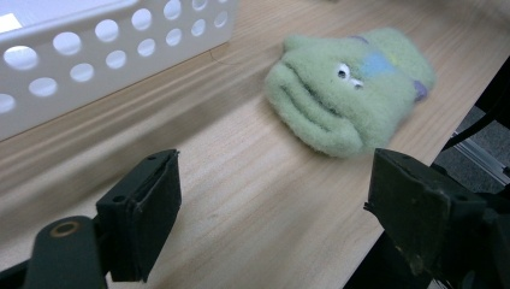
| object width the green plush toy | 8.4 cm. |
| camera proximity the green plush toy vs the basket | The basket. |
